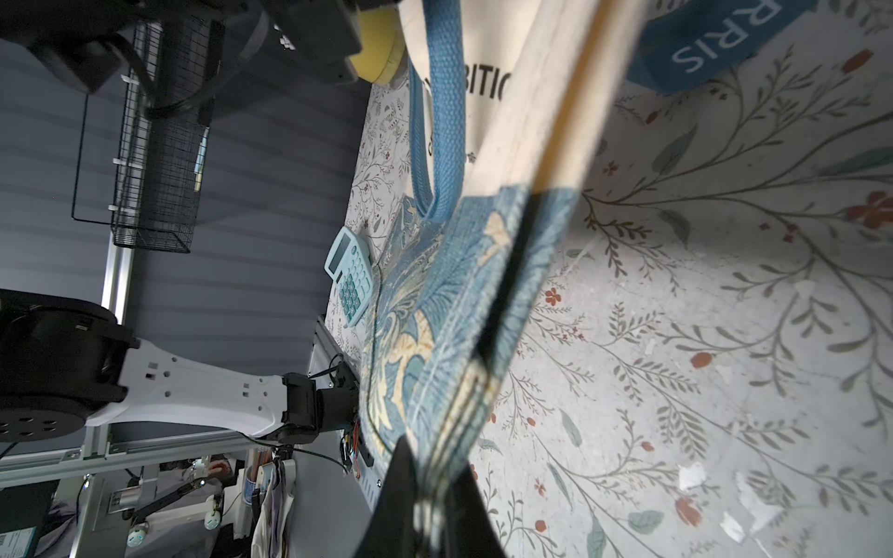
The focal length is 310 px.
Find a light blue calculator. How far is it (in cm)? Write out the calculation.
Pixel: (349, 268)
Opposite edges: (343, 227), (354, 324)
Apparent span = √((354 - 343)² + (324 - 227)²) = 98 px
Physical span ≈ 16.9 cm
Depth = focal length × physical span / apparent span = 310 × 16.9 / 98 = 53.5 cm
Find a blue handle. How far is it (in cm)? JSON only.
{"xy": [444, 86], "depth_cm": 13.3}
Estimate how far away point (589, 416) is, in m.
0.228
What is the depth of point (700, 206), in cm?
19.0
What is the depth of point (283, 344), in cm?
76.3
